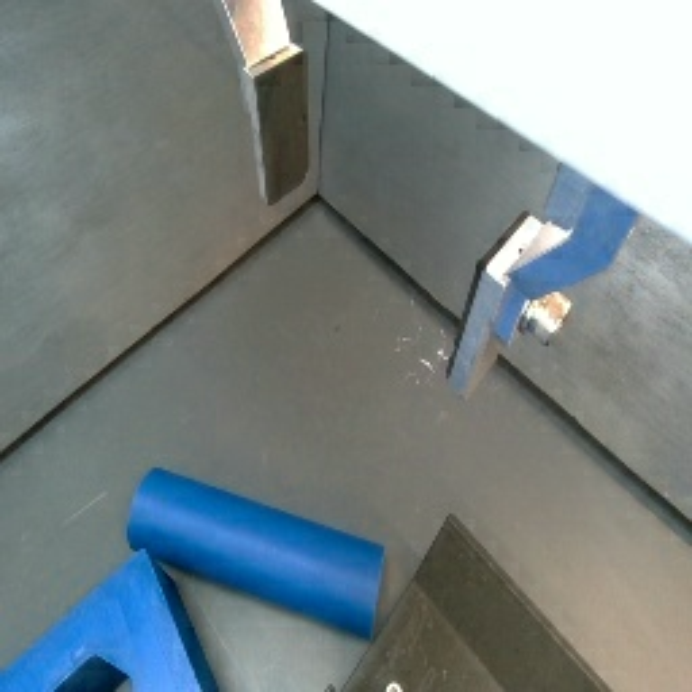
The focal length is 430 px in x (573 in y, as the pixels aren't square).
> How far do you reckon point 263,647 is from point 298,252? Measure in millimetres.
From point 263,647 to point 298,252 it is 250 millimetres.
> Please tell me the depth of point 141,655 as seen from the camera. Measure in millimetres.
Point 141,655 is at a depth of 204 millimetres.
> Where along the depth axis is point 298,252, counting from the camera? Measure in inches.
Point 298,252 sits 15.7 inches from the camera.
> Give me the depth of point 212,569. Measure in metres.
The distance between the lens and point 212,569 is 0.243 metres.
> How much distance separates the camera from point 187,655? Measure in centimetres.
From the lens, point 187,655 is about 20.7 centimetres away.
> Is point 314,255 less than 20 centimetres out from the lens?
no
